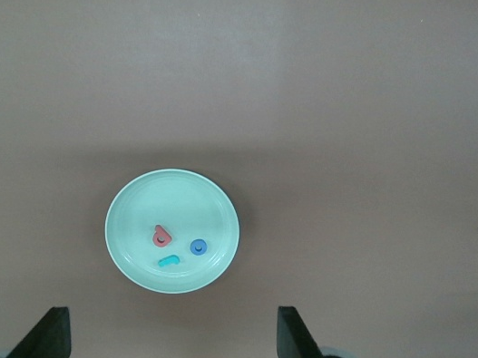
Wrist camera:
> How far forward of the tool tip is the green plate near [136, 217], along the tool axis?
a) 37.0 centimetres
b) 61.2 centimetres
a
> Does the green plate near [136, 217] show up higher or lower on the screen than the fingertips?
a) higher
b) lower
a
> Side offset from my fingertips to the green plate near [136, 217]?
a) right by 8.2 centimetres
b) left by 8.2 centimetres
b
